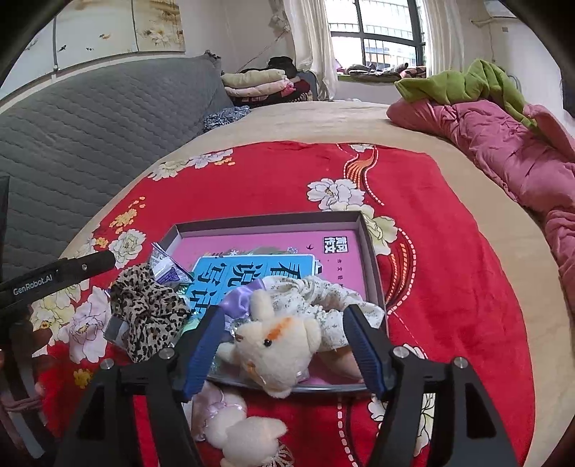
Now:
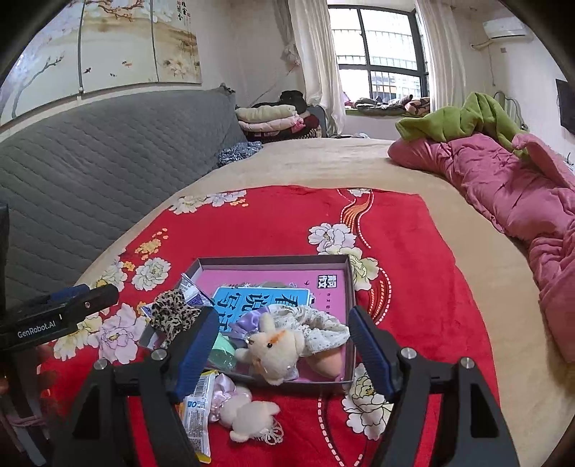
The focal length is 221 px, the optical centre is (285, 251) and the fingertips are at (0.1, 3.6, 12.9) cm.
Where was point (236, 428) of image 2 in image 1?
[228, 455]
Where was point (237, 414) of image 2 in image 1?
[228, 436]
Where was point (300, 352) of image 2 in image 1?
[316, 350]
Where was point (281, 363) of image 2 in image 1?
[286, 368]
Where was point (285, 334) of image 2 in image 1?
[290, 324]
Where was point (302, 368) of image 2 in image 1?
[314, 365]
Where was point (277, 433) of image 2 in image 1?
[286, 459]
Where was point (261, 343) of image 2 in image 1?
[254, 341]
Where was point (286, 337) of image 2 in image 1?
[292, 328]
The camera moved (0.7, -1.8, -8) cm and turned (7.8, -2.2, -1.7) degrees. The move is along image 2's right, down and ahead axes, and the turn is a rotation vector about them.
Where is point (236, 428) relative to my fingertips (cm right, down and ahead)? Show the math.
Same point in image 1: (228, 455)
Lens distortion: too large to triangulate
Depth by eye ≈ 16.4 cm
Right of the camera ≈ -4.9 cm
Down from the camera ≈ 17.7 cm
From the fingertips = (right, down, depth) − fingertips = (-4.9, 17.7, 16.4) − (0.1, 3.6, 12.9) = (-5.0, 14.1, 3.5) cm
Between the fingers? no
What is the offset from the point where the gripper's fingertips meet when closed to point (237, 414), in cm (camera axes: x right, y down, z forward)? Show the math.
Same point in image 1: (228, 436)
Lens distortion: too large to triangulate
Depth by eye ≈ 17.8 cm
Right of the camera ≈ -5.0 cm
Down from the camera ≈ 16.8 cm
From the fingertips = (right, down, depth) − fingertips = (-5.0, 16.8, 17.8) − (0.1, 3.6, 12.9) = (-5.1, 13.2, 4.9) cm
Between the fingers? no
